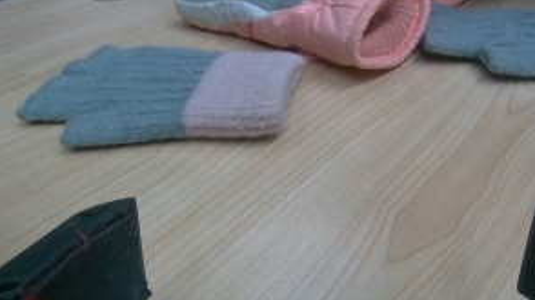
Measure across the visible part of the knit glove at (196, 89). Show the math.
True span ≈ 15.9 cm
Edges: (25, 100), (294, 84)
Span in pixels = √((294 - 25)² + (100 - 84)²) = 269 px
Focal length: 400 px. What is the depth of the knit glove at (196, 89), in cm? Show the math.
Distance = focal length × true span / span in pixels = 400 × 15.9 / 269 = 23.6 cm
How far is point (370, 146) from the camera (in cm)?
20.1
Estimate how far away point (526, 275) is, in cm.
9.1
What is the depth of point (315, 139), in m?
0.207
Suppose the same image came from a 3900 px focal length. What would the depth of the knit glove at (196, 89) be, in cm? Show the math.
Distance = focal length × true span / span in pixels = 3900 × 15.9 / 269 = 230.5 cm
